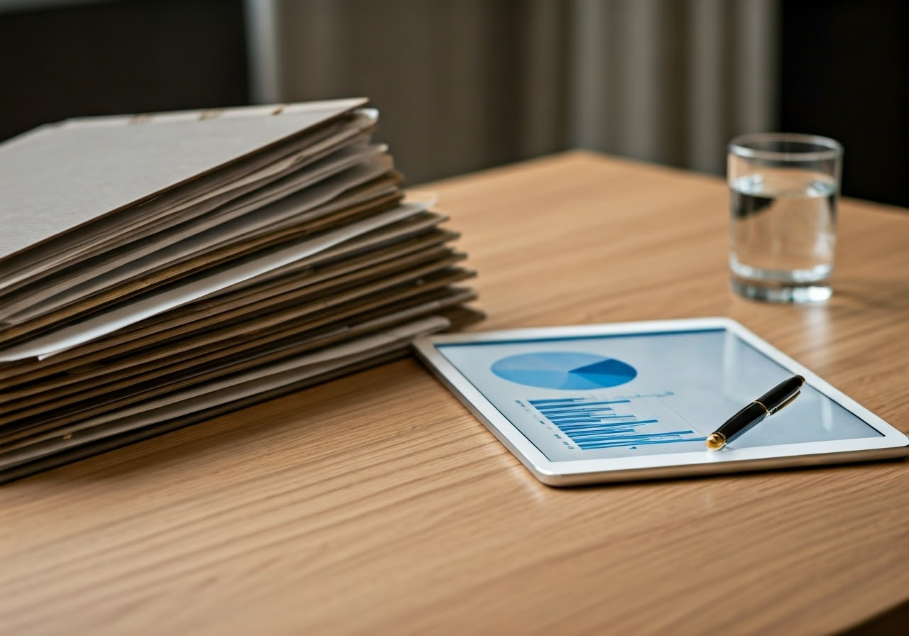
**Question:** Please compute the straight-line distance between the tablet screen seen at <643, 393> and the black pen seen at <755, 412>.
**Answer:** 2.8in.

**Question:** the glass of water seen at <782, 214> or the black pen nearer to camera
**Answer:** The black pen.

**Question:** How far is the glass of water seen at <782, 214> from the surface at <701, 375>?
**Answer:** 6.6in.

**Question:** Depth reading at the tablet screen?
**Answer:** 34.8in.

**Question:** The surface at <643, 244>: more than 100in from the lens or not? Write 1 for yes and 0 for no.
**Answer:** 0

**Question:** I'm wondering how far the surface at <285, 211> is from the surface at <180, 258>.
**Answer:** 2.8in.

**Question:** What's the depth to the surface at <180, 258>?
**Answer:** 33.8in.

